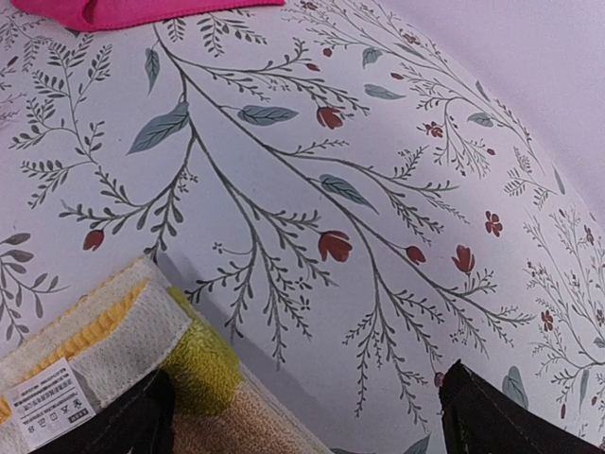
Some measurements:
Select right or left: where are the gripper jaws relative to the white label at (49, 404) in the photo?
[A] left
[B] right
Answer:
[B] right
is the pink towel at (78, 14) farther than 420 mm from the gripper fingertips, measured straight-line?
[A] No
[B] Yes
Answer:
[A] No
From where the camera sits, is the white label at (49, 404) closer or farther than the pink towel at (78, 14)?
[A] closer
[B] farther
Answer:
[A] closer
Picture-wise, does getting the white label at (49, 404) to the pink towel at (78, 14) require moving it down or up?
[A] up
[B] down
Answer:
[A] up
